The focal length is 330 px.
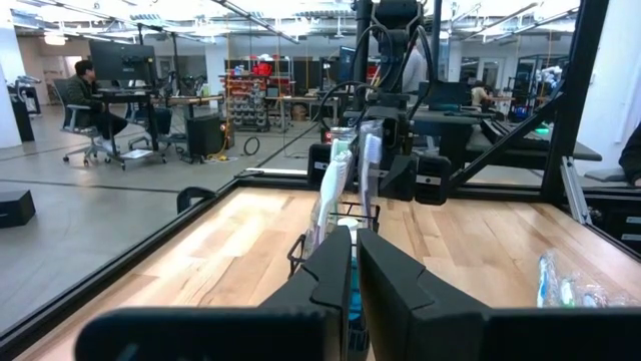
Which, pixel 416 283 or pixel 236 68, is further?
pixel 236 68

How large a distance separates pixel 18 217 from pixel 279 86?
3154 mm

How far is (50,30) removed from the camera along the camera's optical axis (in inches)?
171.94

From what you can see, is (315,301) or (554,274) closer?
(315,301)

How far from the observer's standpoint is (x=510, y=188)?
787mm

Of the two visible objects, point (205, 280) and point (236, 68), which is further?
point (236, 68)

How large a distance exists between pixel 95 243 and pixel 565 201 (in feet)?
8.194

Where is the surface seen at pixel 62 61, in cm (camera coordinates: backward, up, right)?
(-463.1, 177.0, -376.4)

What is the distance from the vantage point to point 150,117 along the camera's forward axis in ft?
12.424

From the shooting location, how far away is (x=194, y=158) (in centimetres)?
390.4

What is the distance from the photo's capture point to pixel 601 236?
0.614 m

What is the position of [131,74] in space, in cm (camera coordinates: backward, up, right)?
(-359.4, 122.5, -214.2)

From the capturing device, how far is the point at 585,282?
18.37 inches

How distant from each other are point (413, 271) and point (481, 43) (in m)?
4.824

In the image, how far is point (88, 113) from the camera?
3.469m

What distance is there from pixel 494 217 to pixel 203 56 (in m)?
4.738

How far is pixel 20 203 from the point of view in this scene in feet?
7.792
